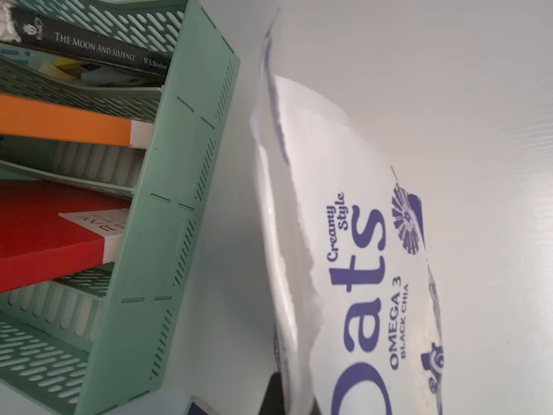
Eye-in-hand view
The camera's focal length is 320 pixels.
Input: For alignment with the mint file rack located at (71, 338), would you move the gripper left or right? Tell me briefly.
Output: left
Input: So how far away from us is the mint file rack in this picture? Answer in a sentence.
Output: I'd say 33.0 cm.
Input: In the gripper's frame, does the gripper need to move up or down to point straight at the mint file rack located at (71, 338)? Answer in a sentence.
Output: It's down.
